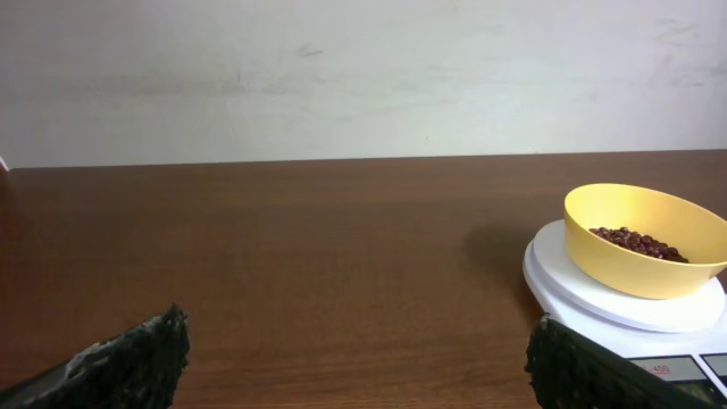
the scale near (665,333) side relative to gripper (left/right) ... right
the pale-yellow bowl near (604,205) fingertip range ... 0.346 meters
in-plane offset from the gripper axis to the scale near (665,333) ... right 0.225 meters / down 0.133 meters
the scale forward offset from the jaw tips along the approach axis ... 0.132 meters
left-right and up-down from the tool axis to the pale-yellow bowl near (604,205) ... right 0.231 meters / down 0.082 meters
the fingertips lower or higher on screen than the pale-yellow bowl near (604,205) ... lower
